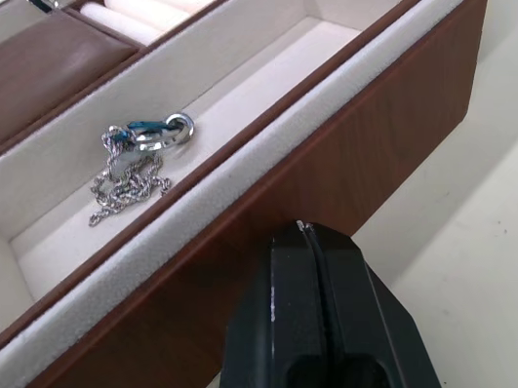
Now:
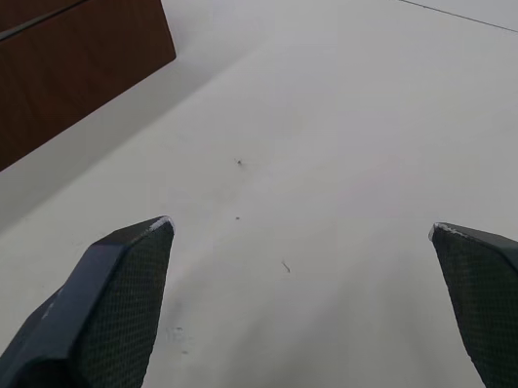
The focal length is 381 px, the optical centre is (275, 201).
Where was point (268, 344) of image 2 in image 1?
out of view
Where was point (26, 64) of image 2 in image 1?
[320, 177]
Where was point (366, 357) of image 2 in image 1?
out of view
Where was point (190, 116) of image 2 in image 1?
out of view
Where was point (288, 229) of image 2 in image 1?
out of view
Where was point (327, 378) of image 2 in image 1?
out of view
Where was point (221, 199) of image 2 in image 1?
out of view
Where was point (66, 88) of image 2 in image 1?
[352, 197]
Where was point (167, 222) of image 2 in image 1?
on the gripper
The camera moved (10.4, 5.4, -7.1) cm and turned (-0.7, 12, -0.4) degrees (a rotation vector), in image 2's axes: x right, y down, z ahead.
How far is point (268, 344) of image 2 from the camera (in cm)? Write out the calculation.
In image 1: out of view, so can't triangulate
Depth: about 12.1 cm
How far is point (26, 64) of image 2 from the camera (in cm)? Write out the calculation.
In image 1: (320, 177)
Lens distortion: small
Corrected for the turn = (320, 177) rotated by (0.7, -12, 0.4) degrees = (240, 172)
Disparity in x = 240 - 26 = 214 px
Pixels from centre = 240 - 275 = -35 px
Depth = (focal length * move right - pixels from centre * move ahead) / disparity = (381 * 10.4 - (-35) * (-7.1)) / 214 = (3962.4 - 248.5) / 214 = 3713.9 / 214 = 17.4 cm
